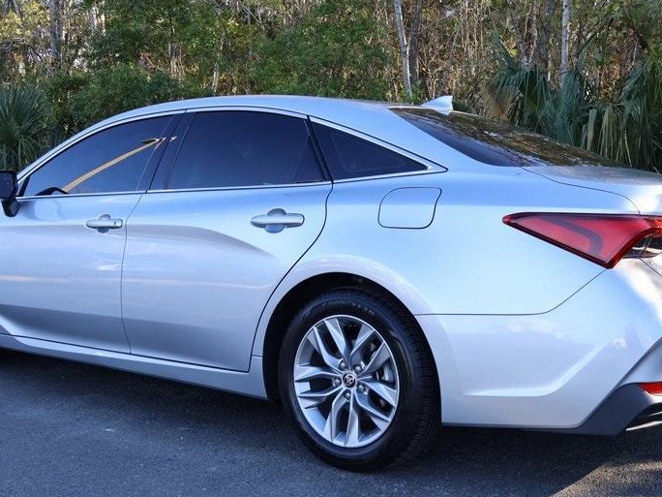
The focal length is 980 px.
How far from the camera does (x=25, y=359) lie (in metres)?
6.45

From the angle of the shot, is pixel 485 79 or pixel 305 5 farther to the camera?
pixel 305 5

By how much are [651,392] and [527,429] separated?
48cm

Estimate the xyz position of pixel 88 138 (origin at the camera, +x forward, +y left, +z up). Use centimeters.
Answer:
(559, 138, 63)

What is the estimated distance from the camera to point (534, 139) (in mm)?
4854

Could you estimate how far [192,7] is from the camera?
62.0ft

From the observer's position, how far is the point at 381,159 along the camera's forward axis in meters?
4.27

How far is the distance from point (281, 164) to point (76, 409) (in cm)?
181

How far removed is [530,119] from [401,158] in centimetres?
608

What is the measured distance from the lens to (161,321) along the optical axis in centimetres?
475

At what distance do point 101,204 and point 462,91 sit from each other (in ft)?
45.8

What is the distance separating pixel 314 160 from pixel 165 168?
96 centimetres

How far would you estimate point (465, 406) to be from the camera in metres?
3.78

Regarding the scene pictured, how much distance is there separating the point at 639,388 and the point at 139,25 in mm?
16090

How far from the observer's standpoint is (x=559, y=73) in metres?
13.7

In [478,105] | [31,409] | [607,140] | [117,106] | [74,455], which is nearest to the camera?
[74,455]

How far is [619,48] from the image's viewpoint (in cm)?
1124

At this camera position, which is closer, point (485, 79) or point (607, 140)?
point (607, 140)

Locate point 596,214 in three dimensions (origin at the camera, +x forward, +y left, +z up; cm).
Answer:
(360, -98, 13)

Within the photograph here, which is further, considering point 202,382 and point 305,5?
point 305,5

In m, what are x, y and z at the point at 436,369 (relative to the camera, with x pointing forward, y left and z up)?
(3.86, -0.42, -0.48)

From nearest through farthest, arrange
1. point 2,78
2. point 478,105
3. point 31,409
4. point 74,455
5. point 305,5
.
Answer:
point 74,455 < point 31,409 < point 478,105 < point 305,5 < point 2,78

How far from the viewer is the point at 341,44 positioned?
52.3 feet
